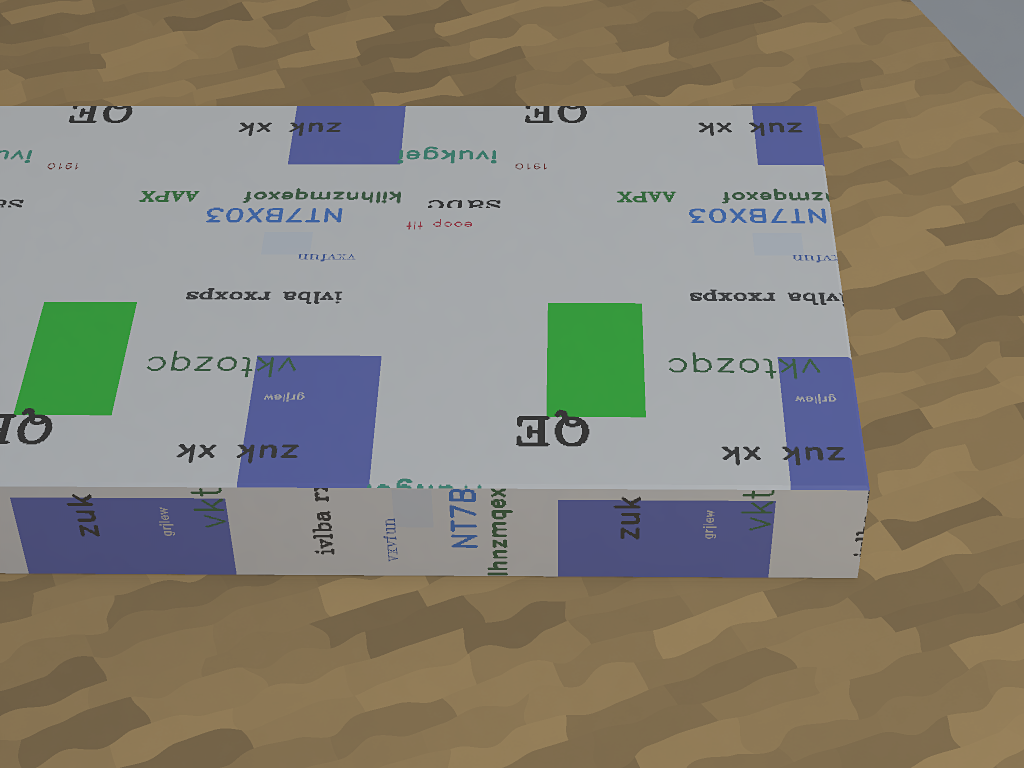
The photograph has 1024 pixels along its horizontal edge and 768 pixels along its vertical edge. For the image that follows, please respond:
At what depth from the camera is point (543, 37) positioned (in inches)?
28.26

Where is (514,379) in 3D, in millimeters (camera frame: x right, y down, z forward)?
(1, -1, 547)

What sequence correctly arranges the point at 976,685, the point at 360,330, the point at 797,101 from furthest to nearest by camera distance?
1. the point at 797,101
2. the point at 360,330
3. the point at 976,685

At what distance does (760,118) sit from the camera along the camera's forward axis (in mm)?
627

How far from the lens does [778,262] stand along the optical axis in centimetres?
58.0

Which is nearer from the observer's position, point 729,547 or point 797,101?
point 729,547

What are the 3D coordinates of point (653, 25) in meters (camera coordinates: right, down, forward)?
(0.047, -0.120, 0.722)

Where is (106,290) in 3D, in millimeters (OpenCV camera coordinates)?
(-108, -25, 575)

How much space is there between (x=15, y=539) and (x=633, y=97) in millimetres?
260

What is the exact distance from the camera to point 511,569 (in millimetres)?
540

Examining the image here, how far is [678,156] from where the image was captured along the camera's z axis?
61.4 cm

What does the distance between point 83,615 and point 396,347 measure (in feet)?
0.340

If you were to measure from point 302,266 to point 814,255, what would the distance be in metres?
0.138

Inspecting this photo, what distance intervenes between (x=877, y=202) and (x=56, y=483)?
0.267 m

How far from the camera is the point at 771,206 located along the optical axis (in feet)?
1.959

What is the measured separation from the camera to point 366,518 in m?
0.528

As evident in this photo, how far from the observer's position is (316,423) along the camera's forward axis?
0.537m

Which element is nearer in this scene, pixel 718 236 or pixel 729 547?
pixel 729 547

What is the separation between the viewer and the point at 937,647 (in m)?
0.524

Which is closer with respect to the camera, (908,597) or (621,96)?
(908,597)

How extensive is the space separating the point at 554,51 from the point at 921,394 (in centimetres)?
19.3

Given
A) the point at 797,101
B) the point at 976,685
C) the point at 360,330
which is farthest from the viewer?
the point at 797,101

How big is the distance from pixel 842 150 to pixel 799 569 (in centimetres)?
18.0
